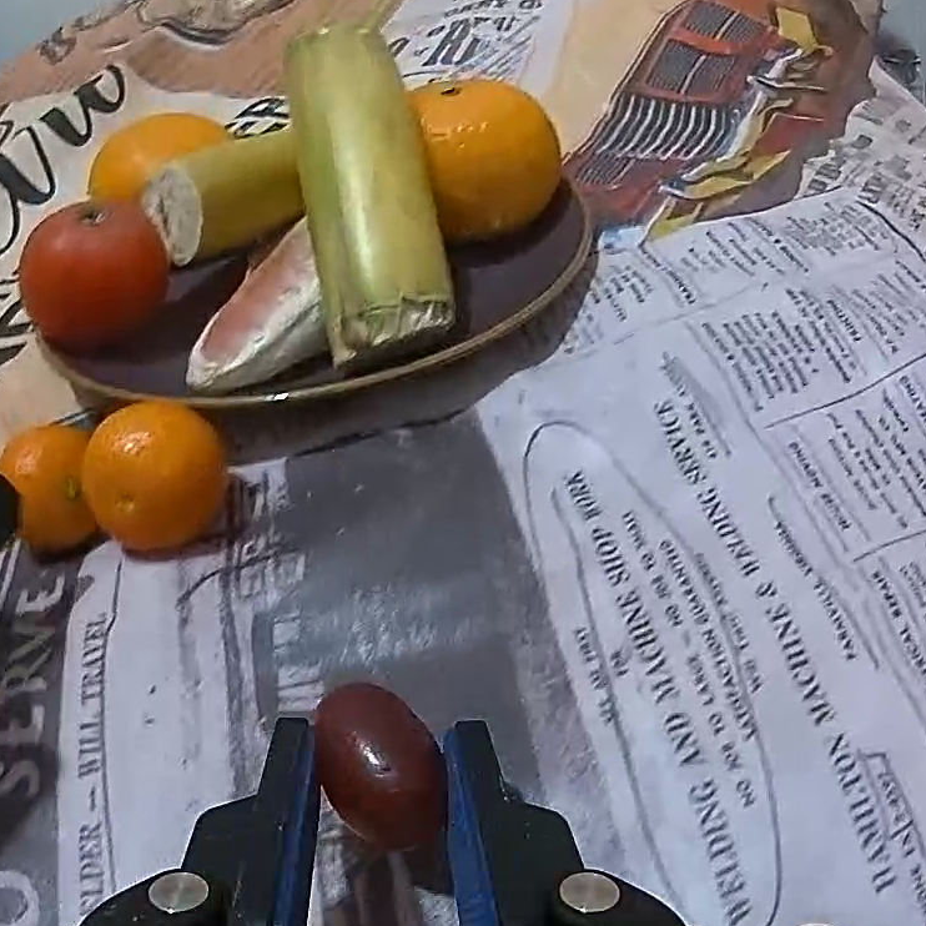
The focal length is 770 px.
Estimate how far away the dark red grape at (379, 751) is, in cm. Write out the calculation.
Real size ≈ 2.6 cm
Edge pixels: (375, 683), (385, 850)
Size in pixels = √((385 - 375)² + (850 - 683)²) = 167 px
Distance = focal length · real size / size in pixels = 770 · 2.6 / 167 = 12.0 cm
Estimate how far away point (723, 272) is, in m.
0.21
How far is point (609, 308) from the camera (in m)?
0.21
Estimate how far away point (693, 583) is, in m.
0.16
